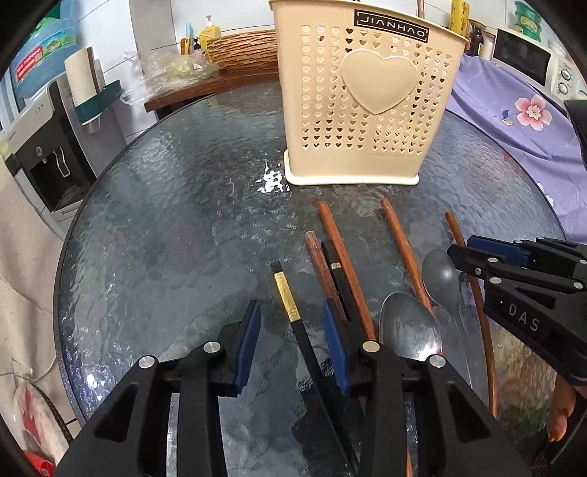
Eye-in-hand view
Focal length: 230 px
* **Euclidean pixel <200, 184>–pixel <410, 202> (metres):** 0.202
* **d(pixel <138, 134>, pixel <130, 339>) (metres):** 0.850
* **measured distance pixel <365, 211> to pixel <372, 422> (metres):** 0.157
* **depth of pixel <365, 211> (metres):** 0.176
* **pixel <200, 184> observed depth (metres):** 0.205
